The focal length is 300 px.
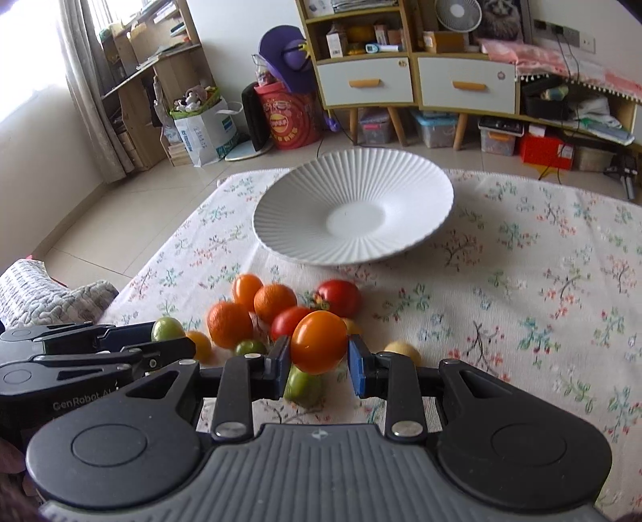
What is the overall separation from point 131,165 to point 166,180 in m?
0.594

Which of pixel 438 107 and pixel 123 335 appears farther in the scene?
pixel 438 107

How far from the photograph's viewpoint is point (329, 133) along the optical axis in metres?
1.344

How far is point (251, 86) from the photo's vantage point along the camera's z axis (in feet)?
3.864

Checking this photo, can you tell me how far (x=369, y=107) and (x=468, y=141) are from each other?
0.437 metres

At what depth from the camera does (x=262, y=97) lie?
117.5 cm

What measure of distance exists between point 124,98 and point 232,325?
217.0 cm

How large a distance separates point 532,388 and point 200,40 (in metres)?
1.965

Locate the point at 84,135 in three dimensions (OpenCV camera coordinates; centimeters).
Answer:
(-173.3, -101.9, 152.6)

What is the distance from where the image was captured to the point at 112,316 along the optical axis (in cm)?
32.1

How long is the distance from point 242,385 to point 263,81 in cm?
145.1

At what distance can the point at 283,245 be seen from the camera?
27.2 cm

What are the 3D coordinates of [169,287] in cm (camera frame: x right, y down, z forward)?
(-18.1, 1.7, 33.2)

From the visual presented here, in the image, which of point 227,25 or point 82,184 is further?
point 82,184

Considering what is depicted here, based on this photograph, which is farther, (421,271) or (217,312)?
(421,271)

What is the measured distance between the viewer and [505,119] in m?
0.853

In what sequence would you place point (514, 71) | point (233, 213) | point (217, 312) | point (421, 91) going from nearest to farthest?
1. point (217, 312)
2. point (233, 213)
3. point (514, 71)
4. point (421, 91)

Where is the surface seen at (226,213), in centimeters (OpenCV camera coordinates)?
(-13.2, -8.6, 41.4)

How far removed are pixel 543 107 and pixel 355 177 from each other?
938 mm

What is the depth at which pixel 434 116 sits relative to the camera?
1.001 m

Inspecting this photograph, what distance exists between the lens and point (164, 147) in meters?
1.586

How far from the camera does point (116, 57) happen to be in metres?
1.416

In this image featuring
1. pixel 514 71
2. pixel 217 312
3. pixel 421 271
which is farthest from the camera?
pixel 514 71
